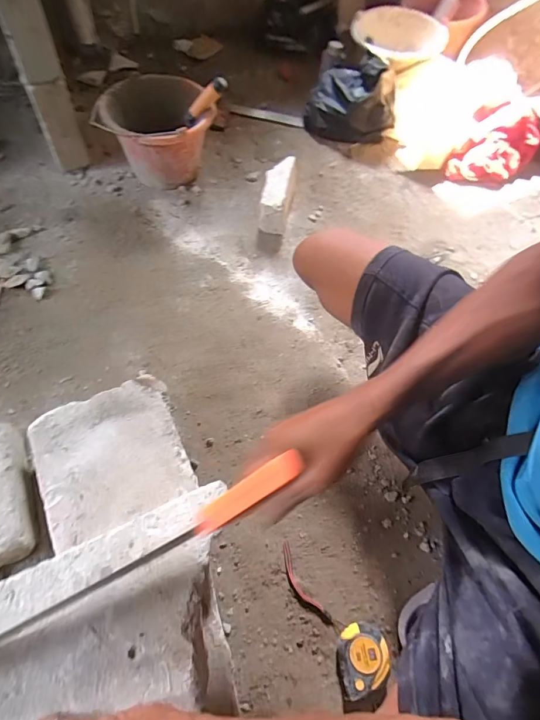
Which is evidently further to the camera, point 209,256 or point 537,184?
point 537,184

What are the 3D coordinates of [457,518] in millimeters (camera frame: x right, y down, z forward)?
(198, 169, 440)

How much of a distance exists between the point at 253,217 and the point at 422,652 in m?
0.86

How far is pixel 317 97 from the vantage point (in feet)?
3.58

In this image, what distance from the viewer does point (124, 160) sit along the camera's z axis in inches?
39.05

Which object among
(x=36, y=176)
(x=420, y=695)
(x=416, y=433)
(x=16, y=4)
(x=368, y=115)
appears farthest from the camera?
(x=368, y=115)

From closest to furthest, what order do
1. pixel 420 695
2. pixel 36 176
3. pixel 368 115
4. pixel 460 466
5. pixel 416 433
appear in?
pixel 420 695, pixel 460 466, pixel 416 433, pixel 36 176, pixel 368 115

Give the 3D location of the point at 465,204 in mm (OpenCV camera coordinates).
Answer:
(501, -406, 1050)

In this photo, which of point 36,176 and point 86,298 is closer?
point 86,298

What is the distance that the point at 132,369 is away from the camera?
722 mm

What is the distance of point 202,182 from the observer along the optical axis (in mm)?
987

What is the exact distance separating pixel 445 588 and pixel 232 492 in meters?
0.23

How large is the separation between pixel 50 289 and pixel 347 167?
820mm

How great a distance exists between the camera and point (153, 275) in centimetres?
84.4

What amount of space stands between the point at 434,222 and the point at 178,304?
669 mm

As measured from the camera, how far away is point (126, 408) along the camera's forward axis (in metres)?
0.60

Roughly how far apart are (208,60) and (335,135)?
610 mm

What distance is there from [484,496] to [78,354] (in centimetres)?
68.6

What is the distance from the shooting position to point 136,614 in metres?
0.42

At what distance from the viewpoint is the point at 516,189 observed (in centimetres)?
108.7

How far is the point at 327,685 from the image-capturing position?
536mm

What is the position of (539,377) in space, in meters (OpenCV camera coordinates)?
(0.274, 0.017, 0.423)
